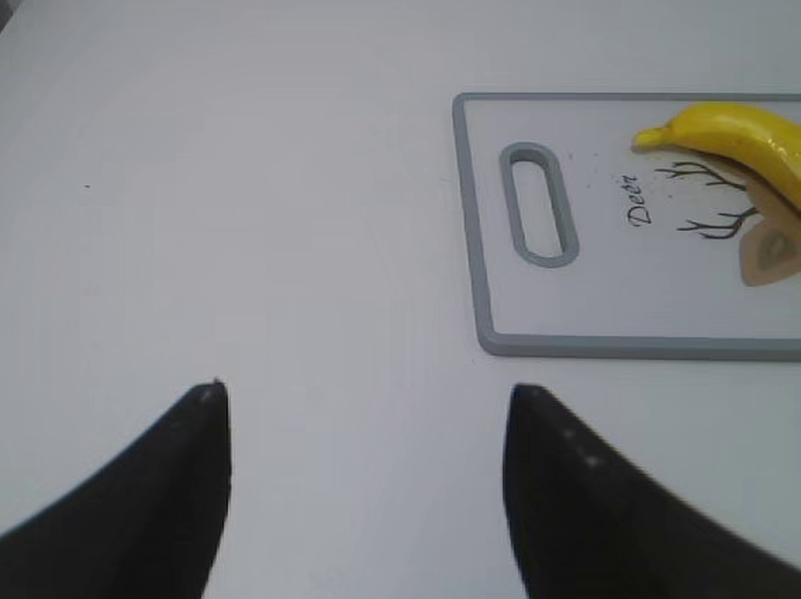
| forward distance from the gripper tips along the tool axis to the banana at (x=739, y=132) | 35.3 centimeters |
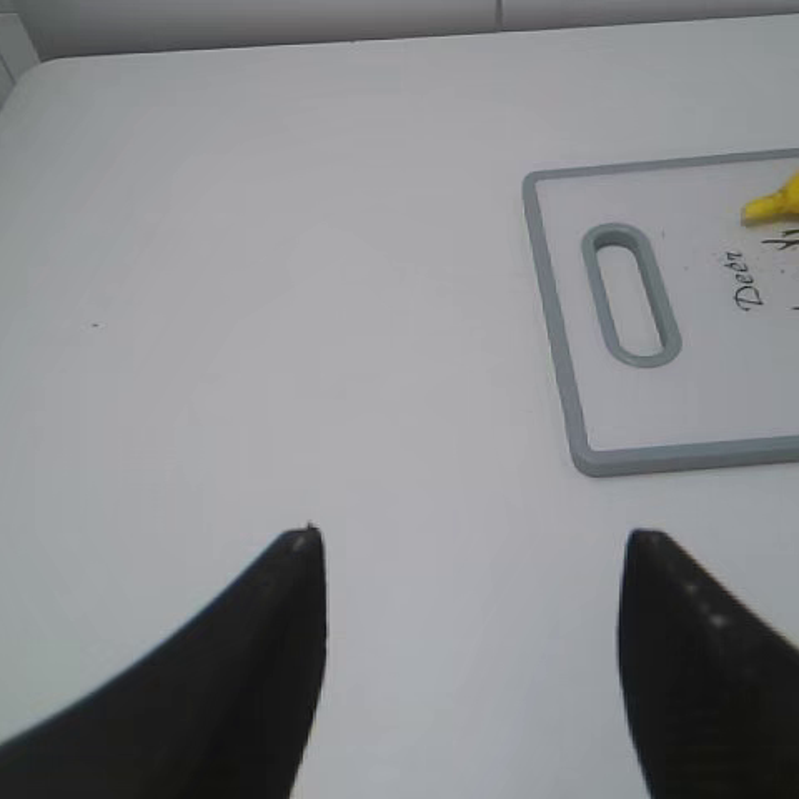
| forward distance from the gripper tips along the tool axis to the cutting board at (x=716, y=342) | 30.5 centimeters |
